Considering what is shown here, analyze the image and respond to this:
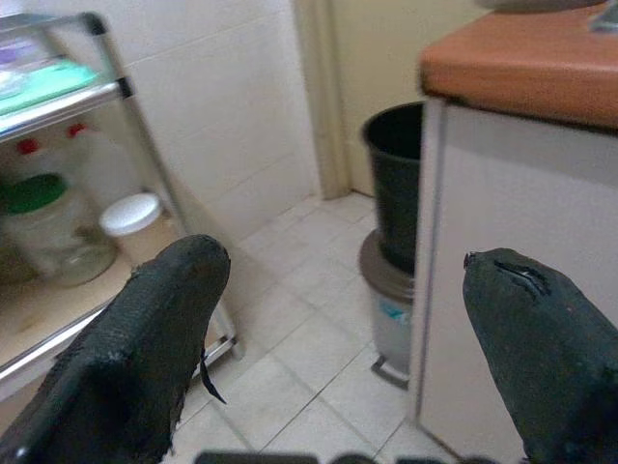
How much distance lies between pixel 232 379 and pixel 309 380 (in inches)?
7.66

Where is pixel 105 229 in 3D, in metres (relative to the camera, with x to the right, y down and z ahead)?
(-0.385, -0.008, 0.727)

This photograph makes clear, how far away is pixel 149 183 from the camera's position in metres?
0.774

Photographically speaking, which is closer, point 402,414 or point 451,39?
point 451,39

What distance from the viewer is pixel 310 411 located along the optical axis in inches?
34.84

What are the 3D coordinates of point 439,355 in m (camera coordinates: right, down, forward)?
(0.190, 0.180, 0.580)

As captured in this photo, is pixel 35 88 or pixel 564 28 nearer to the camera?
pixel 564 28

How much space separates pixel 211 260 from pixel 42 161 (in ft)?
2.866

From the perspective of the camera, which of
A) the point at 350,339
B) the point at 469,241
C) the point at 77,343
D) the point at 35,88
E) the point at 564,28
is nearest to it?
the point at 77,343

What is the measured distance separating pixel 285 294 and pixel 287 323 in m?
0.105

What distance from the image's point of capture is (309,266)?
1230mm

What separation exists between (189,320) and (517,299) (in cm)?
6.6

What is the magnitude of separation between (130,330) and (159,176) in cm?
68.8

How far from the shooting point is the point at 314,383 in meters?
0.934

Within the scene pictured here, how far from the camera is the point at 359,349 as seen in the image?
3.227ft

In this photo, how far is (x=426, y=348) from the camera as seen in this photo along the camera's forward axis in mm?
596

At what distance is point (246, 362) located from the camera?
39.45 inches

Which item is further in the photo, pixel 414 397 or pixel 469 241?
pixel 414 397

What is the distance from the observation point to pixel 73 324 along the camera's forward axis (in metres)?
0.696

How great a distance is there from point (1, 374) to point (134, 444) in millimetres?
756

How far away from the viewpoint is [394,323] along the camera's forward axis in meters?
0.817

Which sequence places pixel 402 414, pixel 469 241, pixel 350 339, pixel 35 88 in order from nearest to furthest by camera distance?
pixel 469 241
pixel 35 88
pixel 402 414
pixel 350 339

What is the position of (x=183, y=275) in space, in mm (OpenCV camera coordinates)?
(-25, 8, 77)
